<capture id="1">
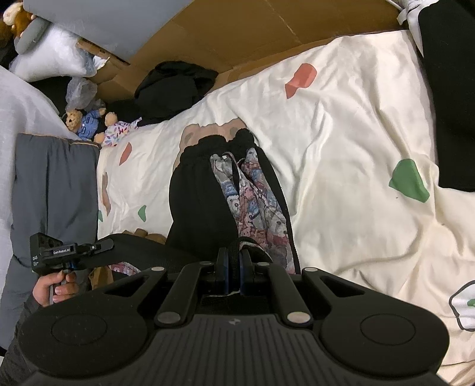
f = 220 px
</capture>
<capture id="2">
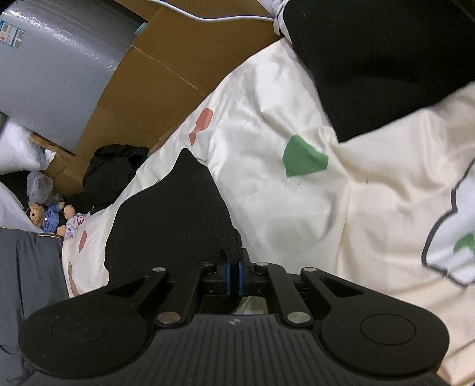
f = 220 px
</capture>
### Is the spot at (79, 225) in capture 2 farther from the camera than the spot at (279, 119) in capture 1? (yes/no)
yes

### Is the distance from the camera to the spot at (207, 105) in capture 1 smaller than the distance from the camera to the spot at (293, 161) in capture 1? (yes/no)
no

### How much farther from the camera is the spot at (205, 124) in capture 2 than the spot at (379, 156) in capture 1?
15.2 centimetres

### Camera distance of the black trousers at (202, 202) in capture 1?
31.6 centimetres

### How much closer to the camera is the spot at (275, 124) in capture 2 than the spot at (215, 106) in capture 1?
22.0 centimetres

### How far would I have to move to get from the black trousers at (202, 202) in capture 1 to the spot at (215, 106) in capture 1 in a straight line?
25.1 centimetres

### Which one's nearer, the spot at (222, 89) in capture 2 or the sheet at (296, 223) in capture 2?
the sheet at (296, 223) in capture 2

